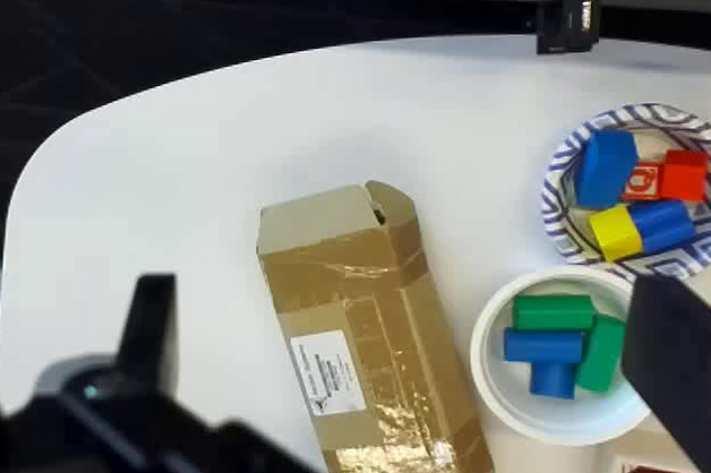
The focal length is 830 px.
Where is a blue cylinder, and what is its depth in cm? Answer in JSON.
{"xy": [531, 346], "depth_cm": 71.3}
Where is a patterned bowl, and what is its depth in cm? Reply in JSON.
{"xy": [667, 128], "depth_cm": 67.5}
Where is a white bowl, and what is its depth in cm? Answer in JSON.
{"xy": [585, 420], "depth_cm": 70.5}
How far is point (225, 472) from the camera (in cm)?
9.0
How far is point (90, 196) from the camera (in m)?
0.810
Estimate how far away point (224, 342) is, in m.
0.810
